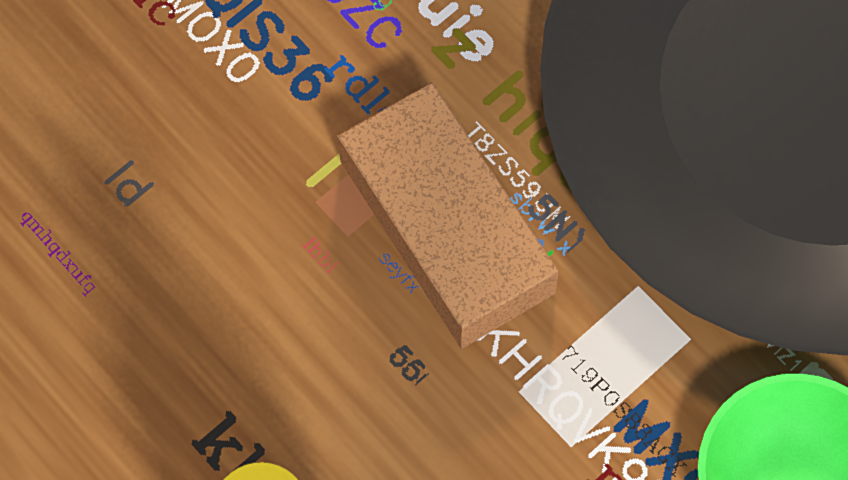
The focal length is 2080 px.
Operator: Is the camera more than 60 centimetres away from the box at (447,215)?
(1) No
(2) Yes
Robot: 2
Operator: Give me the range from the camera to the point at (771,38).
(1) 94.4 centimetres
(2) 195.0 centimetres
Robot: 1
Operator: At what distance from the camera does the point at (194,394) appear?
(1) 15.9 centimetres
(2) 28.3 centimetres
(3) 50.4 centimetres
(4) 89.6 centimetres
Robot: 4
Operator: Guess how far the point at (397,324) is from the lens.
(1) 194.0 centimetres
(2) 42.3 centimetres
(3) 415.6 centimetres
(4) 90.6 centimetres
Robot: 4
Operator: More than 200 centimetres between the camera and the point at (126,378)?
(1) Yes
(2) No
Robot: 2
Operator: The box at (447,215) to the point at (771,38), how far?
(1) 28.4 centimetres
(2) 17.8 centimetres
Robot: 2
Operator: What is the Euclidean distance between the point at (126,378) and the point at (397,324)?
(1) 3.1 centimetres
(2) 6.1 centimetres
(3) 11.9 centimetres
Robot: 3
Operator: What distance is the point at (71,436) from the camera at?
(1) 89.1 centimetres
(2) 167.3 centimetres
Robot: 1
